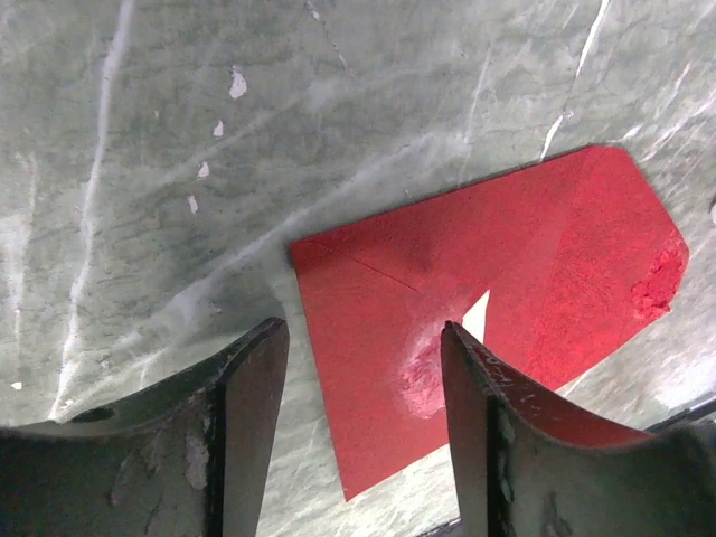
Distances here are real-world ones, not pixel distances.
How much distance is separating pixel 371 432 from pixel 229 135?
152mm

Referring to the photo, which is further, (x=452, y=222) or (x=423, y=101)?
(x=452, y=222)

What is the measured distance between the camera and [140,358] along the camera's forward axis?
0.458 ft

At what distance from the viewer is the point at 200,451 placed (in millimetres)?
79

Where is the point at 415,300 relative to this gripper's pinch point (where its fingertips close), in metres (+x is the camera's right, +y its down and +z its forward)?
(0.019, -0.007, 0.023)

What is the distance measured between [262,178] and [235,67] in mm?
27

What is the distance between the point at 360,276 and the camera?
15.4 centimetres

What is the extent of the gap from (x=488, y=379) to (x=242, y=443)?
52mm

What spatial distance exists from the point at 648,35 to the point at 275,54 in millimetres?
118

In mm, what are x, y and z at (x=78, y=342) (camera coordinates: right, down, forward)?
(-72, 19, 128)

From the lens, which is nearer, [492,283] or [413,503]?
[492,283]

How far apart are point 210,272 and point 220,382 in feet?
0.15

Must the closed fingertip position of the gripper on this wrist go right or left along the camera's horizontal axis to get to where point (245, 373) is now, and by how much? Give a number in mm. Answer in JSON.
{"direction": "left", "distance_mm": 26}

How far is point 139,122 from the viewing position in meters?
0.10

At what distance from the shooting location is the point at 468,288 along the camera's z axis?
0.18 meters

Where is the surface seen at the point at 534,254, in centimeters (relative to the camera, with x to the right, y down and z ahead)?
(7.1, -0.6, 19.0)

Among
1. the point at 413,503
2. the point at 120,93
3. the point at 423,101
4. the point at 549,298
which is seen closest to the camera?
the point at 120,93

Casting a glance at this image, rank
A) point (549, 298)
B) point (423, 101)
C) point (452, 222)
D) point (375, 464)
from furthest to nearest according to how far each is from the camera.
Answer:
point (375, 464) → point (549, 298) → point (452, 222) → point (423, 101)

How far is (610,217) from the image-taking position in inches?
7.34

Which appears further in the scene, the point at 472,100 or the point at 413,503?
the point at 413,503

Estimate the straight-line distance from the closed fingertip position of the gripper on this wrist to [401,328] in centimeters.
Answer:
3.3

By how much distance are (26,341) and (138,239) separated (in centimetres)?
3.8

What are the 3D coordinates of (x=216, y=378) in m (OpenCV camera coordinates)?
(-0.028, 0.022, 0.096)

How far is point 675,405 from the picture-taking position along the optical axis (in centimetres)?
46.3

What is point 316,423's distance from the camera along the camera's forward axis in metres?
0.20

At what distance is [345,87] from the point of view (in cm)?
11.5

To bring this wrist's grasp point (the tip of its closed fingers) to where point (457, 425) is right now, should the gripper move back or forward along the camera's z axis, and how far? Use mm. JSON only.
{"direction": "back", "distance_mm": 33}
